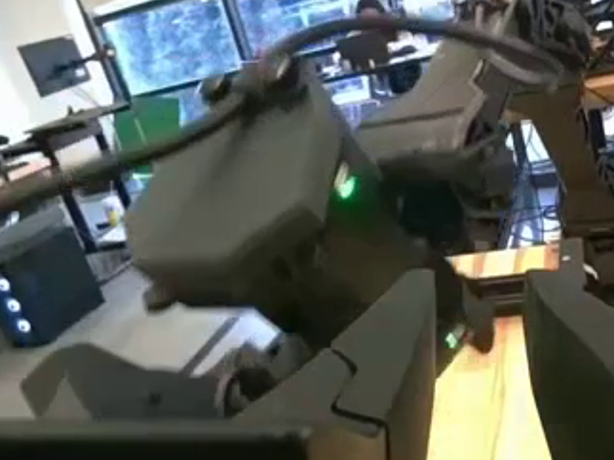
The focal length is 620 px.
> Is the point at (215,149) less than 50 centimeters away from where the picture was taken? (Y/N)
Y
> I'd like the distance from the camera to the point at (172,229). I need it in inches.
7.1 inches
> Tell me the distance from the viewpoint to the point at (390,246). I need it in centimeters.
20.7 centimeters
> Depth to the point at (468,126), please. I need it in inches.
10.5 inches
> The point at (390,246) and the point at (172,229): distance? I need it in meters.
0.070 meters
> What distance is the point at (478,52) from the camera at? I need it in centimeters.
33.1 centimeters
